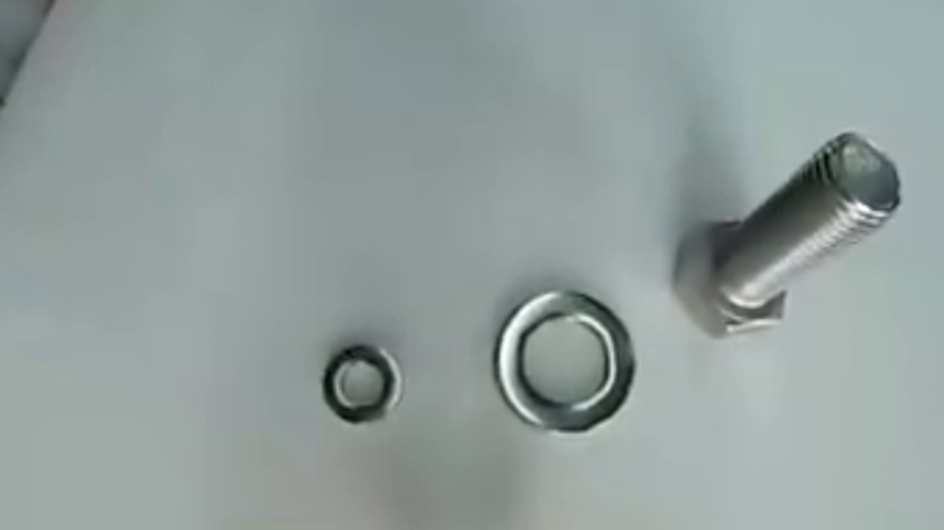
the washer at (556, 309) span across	3.4 centimeters
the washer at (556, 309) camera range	14.4 centimeters
